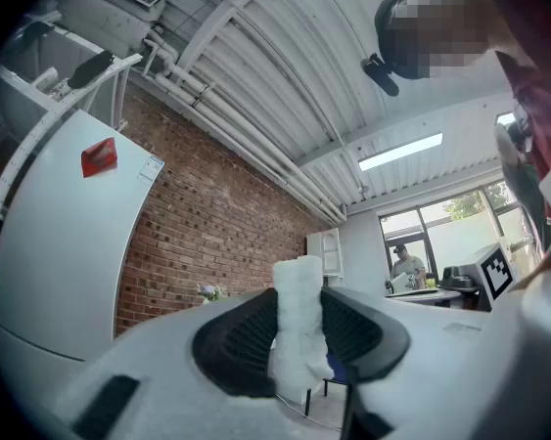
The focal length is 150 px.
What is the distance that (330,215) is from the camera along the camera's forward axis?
9.791 ft

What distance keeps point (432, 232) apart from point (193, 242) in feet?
13.136

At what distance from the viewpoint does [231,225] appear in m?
1.495

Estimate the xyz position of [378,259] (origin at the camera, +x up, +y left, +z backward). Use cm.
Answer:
(-80.0, -201.3, -246.9)

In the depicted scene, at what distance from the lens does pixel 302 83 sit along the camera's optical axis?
3.926 ft

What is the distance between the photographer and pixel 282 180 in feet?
6.873

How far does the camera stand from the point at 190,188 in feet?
4.110

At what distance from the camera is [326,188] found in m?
2.708

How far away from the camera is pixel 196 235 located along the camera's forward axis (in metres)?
1.206

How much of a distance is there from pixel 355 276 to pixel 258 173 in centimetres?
266.4

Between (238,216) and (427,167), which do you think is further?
(427,167)

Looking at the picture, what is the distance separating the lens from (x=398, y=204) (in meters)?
2.520

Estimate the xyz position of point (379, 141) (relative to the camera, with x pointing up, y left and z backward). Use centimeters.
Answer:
(115.0, -146.3, -167.3)

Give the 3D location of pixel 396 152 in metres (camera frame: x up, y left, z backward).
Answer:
(0.844, -1.457, -1.360)

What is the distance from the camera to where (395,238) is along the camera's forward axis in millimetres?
2598

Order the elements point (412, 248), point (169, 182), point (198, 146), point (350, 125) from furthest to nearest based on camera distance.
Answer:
point (412, 248), point (350, 125), point (198, 146), point (169, 182)

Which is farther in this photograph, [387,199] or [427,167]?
[387,199]

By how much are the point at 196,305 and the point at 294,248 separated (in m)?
1.461

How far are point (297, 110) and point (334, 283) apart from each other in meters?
2.731

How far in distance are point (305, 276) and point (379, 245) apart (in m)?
3.251

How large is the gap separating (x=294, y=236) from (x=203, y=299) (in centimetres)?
149.5

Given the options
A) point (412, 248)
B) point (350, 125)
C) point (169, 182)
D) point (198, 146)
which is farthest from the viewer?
point (412, 248)

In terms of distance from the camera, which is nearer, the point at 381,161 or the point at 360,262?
the point at 381,161
